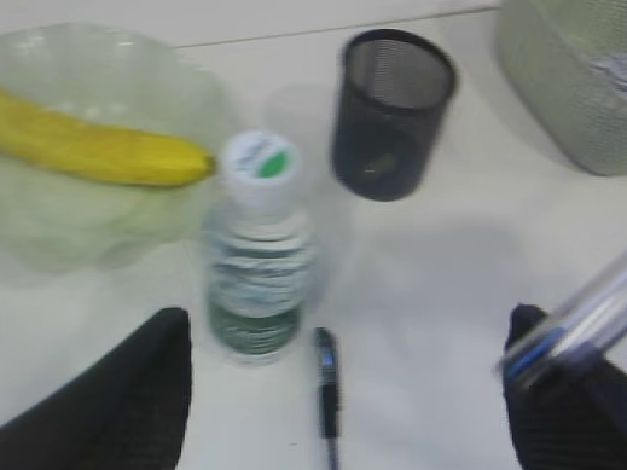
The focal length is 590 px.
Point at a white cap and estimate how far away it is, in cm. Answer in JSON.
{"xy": [259, 160], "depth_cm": 24.5}
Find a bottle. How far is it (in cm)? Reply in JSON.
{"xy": [259, 238], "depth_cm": 27.1}
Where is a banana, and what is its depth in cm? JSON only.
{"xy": [52, 139], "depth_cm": 41.7}
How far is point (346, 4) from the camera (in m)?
0.616
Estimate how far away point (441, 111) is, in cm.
40.5
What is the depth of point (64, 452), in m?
0.070
